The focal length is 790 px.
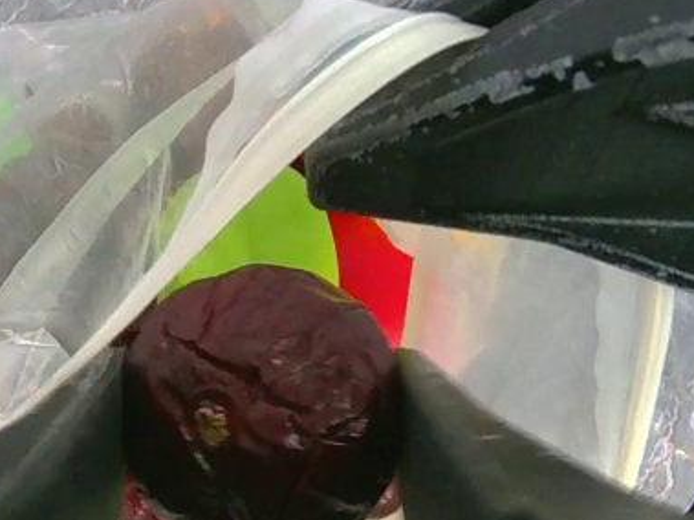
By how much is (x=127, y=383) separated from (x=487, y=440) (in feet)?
0.200

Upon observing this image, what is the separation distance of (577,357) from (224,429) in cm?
25.7

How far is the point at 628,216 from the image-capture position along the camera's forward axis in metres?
0.086

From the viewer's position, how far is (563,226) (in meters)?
0.089

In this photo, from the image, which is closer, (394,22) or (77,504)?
(394,22)

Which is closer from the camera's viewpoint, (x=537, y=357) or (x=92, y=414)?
(x=92, y=414)

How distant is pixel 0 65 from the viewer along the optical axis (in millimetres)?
325

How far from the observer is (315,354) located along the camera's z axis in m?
0.123

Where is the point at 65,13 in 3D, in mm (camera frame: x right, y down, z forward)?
(-124, -108, 338)

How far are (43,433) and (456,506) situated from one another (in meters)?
0.054

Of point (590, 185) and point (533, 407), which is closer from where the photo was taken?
point (590, 185)

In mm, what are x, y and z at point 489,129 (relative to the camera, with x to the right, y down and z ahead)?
(13, -12, 76)

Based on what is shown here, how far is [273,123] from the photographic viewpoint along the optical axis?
8.2 centimetres

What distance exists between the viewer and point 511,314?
0.347 metres

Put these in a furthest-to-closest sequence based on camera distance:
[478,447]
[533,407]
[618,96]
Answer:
[533,407] → [478,447] → [618,96]

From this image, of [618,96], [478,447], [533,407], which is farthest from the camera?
[533,407]

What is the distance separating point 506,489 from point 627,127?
3.9cm

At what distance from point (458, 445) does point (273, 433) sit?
0.031m

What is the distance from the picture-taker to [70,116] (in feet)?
1.069

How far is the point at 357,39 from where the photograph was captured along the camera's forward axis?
79 mm

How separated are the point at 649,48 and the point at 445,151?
23mm

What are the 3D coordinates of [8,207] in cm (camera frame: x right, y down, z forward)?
(-13.8, -2.1, 31.1)

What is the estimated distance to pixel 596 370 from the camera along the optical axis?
1.142 ft
